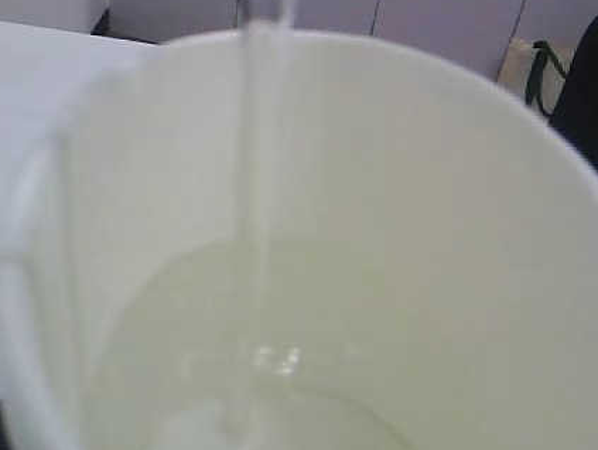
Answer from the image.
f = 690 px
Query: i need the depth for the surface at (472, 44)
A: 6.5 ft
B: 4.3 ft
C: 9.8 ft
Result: A: 6.5 ft
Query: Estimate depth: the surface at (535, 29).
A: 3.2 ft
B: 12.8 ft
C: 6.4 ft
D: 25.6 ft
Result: C: 6.4 ft
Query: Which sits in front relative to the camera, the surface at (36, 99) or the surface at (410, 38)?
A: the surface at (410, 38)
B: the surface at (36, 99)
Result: B: the surface at (36, 99)
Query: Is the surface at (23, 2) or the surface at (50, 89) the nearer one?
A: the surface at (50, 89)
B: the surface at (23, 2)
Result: A: the surface at (50, 89)
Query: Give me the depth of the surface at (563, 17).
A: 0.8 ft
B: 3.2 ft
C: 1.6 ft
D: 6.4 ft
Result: D: 6.4 ft
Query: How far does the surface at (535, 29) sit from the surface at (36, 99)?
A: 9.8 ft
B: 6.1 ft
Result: B: 6.1 ft
